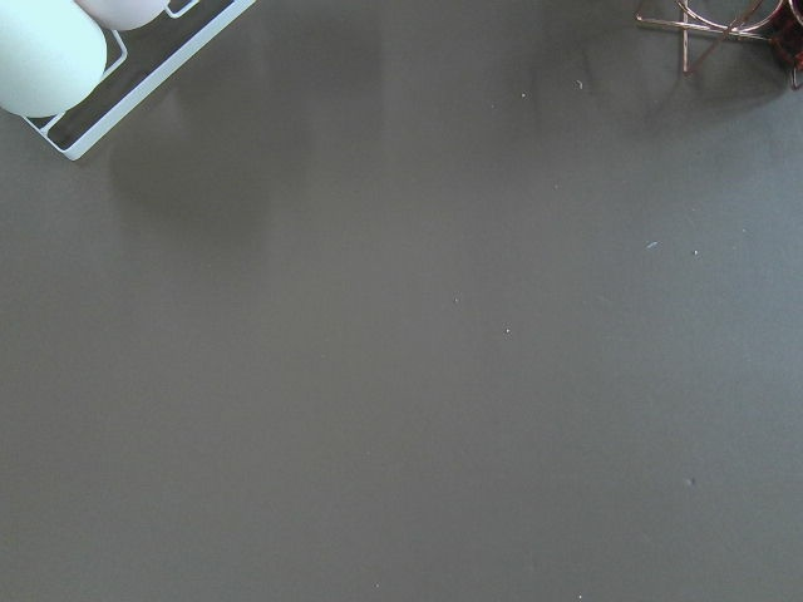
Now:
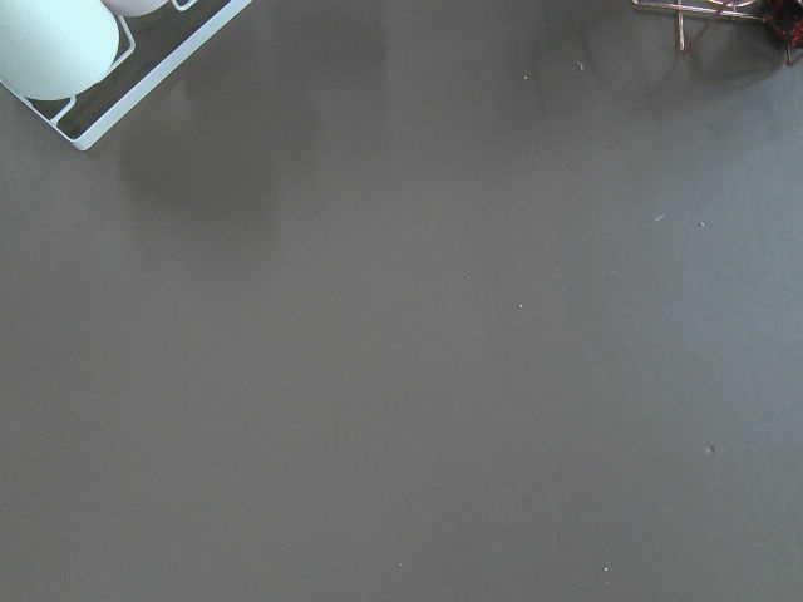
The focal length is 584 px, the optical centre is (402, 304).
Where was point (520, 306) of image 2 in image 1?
[507, 331]
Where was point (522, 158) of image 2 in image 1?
[516, 179]
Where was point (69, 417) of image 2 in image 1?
[55, 429]
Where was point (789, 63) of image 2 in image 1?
[795, 87]
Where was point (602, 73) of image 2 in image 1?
[602, 92]
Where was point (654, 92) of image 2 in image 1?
[654, 113]
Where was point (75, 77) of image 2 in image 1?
[64, 94]
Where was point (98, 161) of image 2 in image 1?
[88, 171]
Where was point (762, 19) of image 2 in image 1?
[769, 40]
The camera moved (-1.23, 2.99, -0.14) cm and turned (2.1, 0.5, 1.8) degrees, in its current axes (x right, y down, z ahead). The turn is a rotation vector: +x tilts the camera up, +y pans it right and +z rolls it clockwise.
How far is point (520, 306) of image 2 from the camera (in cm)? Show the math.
Match in image 1: (507, 331)
Lens distortion: small
Without the rotation = (507, 331) rotated by (-2.1, -0.5, -1.8) degrees = (503, 349)
Parallax in y = 349 - 306 = 43 px
Pixels from centre = 349 - 304 = 45 px
Depth = (focal length * move down - pixels from centre * move ahead) / parallax = (584 * 2.99 - 45 * (-0.14)) / 43 = (1746.16 - (-6.3)) / 43 = 1752.46 / 43 = 40.8 cm
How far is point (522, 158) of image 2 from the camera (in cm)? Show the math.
Match in image 1: (516, 179)
Lens distortion: small
Without the rotation = (516, 179) rotated by (-2.1, -0.5, -1.8) degrees = (506, 198)
Parallax in y = 198 - 158 = 40 px
Pixels from centre = 198 - 304 = -106 px
Depth = (focal length * move down - pixels from centre * move ahead) / parallax = (584 * 2.99 - (-106) * (-0.14)) / 40 = (1746.16 - 14.84) / 40 = 1731.32 / 40 = 43.3 cm
